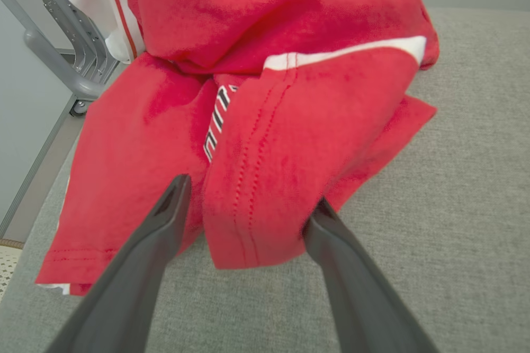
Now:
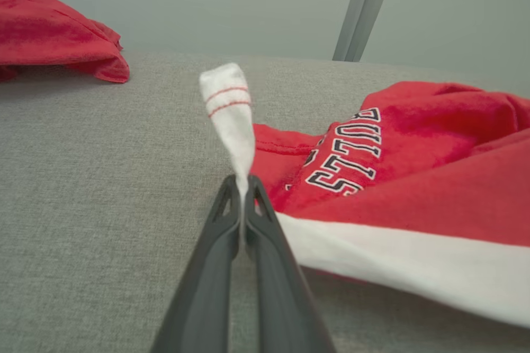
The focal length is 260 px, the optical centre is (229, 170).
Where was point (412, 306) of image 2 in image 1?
out of view
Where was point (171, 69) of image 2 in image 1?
[490, 58]
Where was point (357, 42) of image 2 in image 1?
out of view
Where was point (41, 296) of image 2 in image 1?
out of view
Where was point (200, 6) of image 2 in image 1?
out of view
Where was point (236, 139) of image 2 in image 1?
moved
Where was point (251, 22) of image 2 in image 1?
out of view
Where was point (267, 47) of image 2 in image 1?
out of view
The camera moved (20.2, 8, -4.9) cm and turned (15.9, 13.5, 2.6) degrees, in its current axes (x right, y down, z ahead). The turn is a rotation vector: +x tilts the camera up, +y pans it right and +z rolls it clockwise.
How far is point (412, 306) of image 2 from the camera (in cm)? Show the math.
Match in image 1: out of view, so can't triangulate
Depth ≈ 12.2 cm
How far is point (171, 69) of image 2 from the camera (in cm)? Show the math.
Match in image 1: (490, 58)
Lens distortion: too large to triangulate
Depth ≈ 28.3 cm
